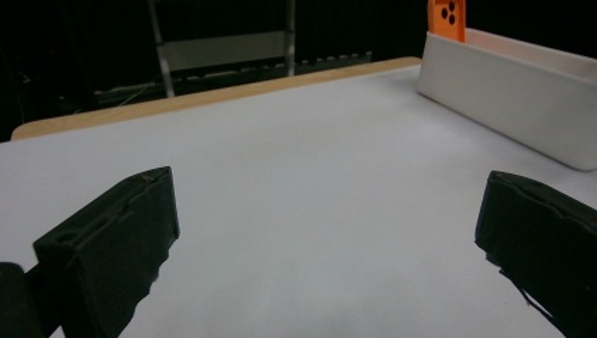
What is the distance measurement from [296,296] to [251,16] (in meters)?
2.008

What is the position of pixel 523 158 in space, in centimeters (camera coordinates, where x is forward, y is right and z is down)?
(36.4, 27.0, -1.3)

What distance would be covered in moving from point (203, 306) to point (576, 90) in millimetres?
418

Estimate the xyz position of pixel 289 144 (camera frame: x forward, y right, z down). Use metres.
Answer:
(0.367, -0.011, -0.030)

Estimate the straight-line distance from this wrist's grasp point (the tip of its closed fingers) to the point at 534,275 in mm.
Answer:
65

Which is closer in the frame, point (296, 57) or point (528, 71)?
point (528, 71)

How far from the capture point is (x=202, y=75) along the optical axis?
213.3 centimetres

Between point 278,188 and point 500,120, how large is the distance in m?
0.317

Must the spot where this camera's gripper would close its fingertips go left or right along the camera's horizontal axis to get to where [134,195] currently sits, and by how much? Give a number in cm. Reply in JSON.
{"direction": "left", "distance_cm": 4.9}

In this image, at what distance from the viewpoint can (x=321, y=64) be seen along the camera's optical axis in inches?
100.73

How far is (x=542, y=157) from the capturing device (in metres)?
0.368

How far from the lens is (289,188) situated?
0.990 feet

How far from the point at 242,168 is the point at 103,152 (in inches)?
6.20

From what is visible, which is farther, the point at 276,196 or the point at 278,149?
the point at 278,149

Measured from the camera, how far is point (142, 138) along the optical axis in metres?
0.363

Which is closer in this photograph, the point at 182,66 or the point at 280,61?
the point at 182,66

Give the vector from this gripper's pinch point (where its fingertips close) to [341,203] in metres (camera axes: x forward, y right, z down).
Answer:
(0.174, 0.031, 0.024)

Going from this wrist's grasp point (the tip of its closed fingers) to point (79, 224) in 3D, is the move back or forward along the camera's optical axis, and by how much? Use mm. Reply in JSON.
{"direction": "back", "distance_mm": 53}

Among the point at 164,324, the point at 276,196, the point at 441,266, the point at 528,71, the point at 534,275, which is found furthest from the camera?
the point at 528,71

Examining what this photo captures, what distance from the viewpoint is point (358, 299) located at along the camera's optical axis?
21.0cm

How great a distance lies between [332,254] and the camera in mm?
240

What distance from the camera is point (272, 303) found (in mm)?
205

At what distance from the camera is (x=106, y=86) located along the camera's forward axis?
191.3 centimetres

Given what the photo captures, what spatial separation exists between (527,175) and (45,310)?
1.352 feet

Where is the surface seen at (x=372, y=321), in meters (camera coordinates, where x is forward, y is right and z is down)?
(0.198, 0.048, 0.099)

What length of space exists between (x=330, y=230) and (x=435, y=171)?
0.153m

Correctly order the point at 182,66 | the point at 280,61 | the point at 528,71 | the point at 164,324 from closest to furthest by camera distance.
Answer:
the point at 164,324 → the point at 528,71 → the point at 182,66 → the point at 280,61
